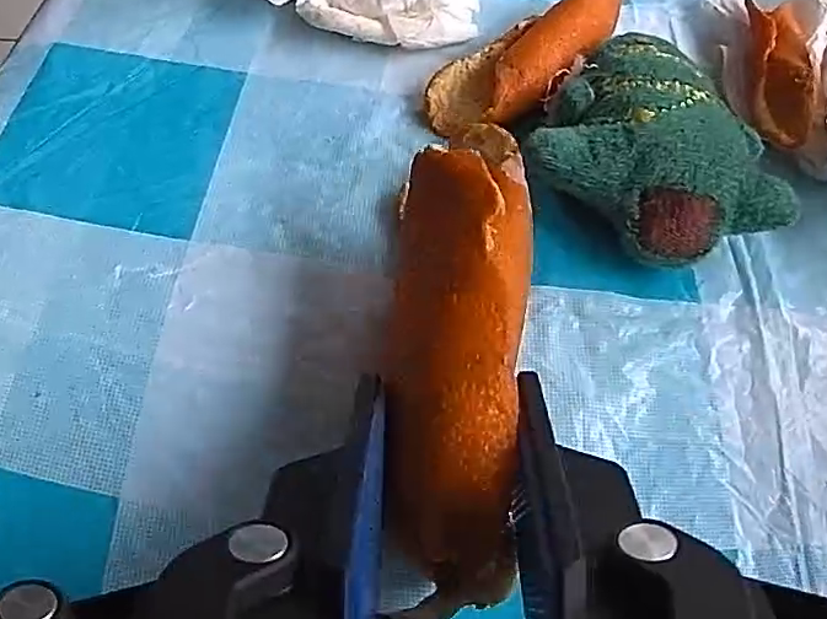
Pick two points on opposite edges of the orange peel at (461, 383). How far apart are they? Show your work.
Actual size: about 2.1 cm
Edge pixels: (381, 379), (516, 387)
Size in the image = sqrt((516 - 381)^2 + (387 - 379)^2) = 135 px
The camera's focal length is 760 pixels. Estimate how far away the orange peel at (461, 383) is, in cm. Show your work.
Distance = focal length * actual size / size in the image = 760 * 2.1 / 135 = 11.8 cm
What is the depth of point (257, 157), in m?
0.165
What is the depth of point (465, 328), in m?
0.118
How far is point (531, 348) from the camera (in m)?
0.144
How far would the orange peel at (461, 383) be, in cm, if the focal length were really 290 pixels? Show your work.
Distance = focal length * actual size / size in the image = 290 * 2.1 / 135 = 4.5 cm
